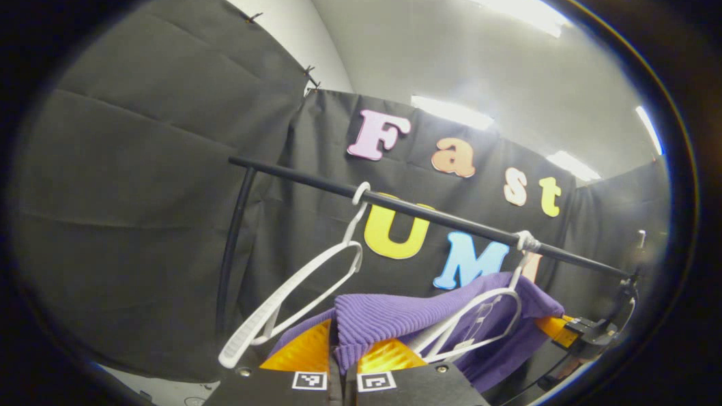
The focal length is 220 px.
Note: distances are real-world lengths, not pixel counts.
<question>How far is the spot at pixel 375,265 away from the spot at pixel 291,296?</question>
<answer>40.7 cm</answer>
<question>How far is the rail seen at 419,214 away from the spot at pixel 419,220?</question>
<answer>74.0 cm</answer>
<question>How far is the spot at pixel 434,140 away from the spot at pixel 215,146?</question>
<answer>103.9 cm</answer>
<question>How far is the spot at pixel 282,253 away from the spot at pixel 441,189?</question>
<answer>82.0 cm</answer>
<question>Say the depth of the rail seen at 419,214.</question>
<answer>27.6 cm</answer>
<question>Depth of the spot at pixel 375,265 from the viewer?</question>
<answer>92.6 cm</answer>
